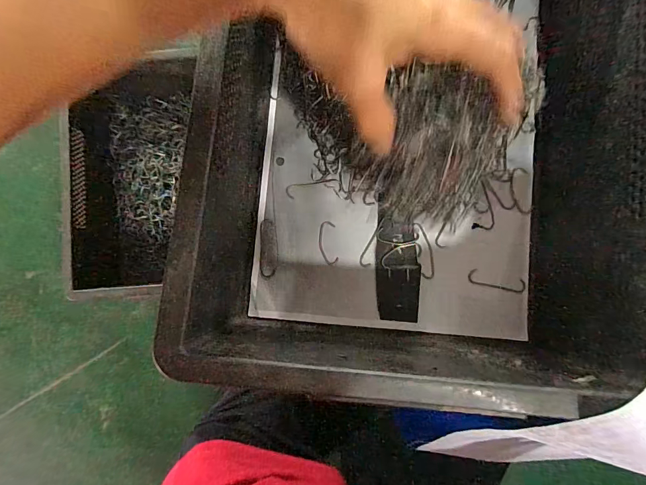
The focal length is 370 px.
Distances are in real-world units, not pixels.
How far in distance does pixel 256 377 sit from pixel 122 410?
0.743 m

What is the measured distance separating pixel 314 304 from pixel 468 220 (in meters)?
0.135

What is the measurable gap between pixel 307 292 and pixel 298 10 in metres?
0.185

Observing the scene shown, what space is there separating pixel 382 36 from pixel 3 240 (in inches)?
36.29

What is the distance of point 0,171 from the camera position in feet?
2.436

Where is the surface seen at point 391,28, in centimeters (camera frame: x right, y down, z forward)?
(2.8, -8.6, 14.9)

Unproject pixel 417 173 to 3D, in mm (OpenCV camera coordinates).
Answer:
(74, -54, 288)

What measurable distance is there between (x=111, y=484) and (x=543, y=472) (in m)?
0.793

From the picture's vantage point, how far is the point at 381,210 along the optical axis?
0.942 feet

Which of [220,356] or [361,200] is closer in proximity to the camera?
[220,356]

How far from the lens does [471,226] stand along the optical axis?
11.23 inches

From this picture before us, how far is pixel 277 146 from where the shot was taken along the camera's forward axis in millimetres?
284

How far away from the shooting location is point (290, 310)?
10.72 inches

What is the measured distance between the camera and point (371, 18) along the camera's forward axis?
14.2cm

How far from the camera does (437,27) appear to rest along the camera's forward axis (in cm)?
15.9

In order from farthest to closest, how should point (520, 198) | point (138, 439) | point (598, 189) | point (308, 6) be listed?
point (138, 439) > point (520, 198) > point (598, 189) > point (308, 6)

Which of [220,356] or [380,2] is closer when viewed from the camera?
[380,2]

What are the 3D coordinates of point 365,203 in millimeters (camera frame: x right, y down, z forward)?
(34, -30, 287)

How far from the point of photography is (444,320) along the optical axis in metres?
0.269

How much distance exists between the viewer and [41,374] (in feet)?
2.417

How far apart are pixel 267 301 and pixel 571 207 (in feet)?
0.717

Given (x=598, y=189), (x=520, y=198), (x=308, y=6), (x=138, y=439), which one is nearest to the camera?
(x=308, y=6)

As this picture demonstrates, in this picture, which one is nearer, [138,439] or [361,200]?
[361,200]
